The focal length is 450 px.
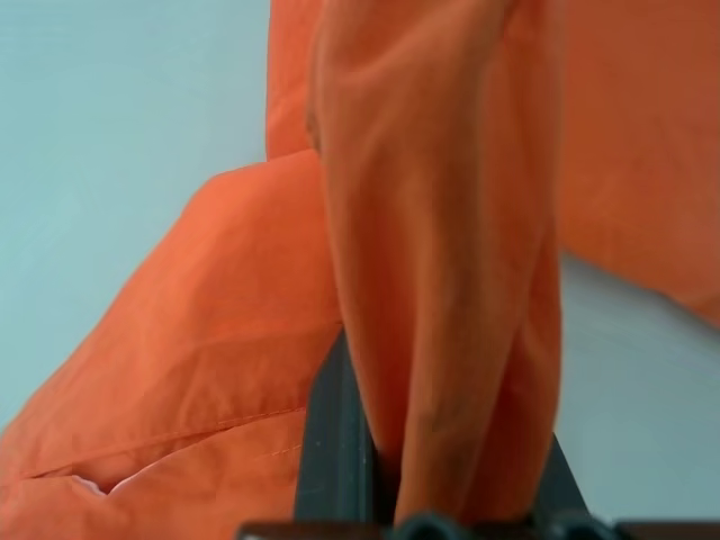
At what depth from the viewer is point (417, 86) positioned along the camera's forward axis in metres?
0.063

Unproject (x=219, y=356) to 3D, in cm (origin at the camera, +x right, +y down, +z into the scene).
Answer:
(-3.1, 1.9, 9.9)

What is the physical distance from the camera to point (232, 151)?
19.7 cm

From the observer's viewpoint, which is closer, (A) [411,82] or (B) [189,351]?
(A) [411,82]

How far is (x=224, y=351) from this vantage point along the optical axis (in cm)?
9.9

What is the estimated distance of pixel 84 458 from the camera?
10.7cm

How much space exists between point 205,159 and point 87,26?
104 mm

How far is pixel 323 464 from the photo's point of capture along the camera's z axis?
62 millimetres

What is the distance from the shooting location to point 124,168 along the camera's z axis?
0.209 meters

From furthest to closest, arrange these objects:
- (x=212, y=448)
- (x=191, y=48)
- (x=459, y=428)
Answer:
(x=191, y=48)
(x=212, y=448)
(x=459, y=428)

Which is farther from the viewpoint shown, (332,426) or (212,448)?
(212,448)

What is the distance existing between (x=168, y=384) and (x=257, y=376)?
0.021 metres

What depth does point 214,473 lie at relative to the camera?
9.8 centimetres

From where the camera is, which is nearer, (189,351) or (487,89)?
(487,89)

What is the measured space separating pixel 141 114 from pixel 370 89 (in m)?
0.183

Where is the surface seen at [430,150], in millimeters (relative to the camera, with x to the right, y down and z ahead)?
(10, -17, 63)

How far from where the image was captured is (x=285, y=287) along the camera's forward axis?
3.96 inches

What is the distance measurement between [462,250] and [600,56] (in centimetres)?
10.6

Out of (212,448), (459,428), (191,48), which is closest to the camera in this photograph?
(459,428)

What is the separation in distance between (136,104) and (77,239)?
0.070 meters

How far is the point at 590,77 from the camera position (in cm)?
13.1

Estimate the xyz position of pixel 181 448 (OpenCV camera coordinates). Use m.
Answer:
(-0.039, 0.040, 0.098)

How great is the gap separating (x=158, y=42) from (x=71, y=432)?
0.184 m
